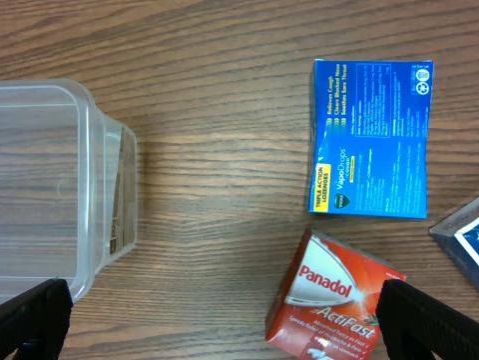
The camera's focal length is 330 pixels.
Query: sideways offset the blue box at (372,94) vs gripper
[cm] A rough figure will do. Answer in JSON. Use signs: + is left.
Result: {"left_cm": -11}
Query: sideways offset the container at (19,158) vs gripper
[cm] A rough figure will do. Answer in JSON. Use signs: + is left.
Result: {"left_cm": 19}
Query: Measured only along the gripper's pointing direction, how far away from the fingertips is the blue box at (372,94), in cm? A rough figure will do. Answer in JSON.
Result: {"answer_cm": 16}
